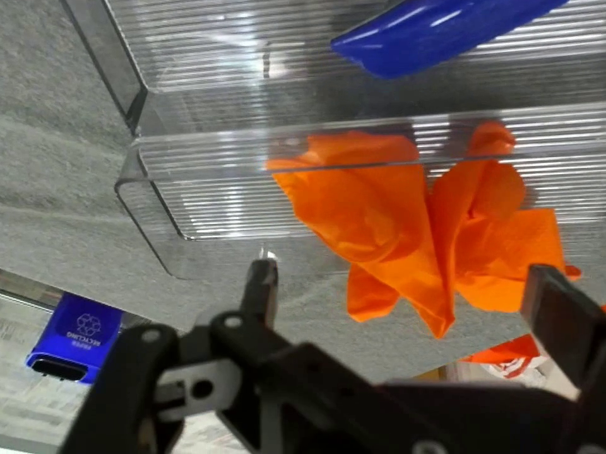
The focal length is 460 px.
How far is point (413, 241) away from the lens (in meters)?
0.182

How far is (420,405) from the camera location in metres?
0.089

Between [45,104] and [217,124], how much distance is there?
0.125 m

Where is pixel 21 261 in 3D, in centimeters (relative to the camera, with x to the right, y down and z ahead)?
(-25.0, 3.1, 42.0)

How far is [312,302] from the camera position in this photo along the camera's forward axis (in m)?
0.463

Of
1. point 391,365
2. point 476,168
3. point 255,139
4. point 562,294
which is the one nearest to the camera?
point 562,294

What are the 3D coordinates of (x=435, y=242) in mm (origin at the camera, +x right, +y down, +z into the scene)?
(55, 6, 190)

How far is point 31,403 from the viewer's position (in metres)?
2.667

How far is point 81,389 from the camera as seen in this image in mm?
2455

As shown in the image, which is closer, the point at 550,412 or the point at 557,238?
the point at 550,412

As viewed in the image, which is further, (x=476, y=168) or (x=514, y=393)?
(x=476, y=168)

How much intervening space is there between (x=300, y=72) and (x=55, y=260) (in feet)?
1.023

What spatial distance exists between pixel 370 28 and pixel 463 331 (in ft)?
1.263

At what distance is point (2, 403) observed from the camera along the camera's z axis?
2.683 m

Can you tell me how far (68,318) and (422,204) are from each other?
1.700m

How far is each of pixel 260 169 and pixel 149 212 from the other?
0.059m

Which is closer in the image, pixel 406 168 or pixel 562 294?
pixel 562 294

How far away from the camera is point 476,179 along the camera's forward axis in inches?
7.50

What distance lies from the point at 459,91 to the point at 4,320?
215.3 cm

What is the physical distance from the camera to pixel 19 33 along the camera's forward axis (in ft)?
0.829

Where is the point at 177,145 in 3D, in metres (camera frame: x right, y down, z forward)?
(-0.058, -0.038, 0.219)

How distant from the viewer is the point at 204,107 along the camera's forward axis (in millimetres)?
237

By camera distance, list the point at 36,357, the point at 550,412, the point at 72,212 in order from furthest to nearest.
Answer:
the point at 36,357
the point at 72,212
the point at 550,412
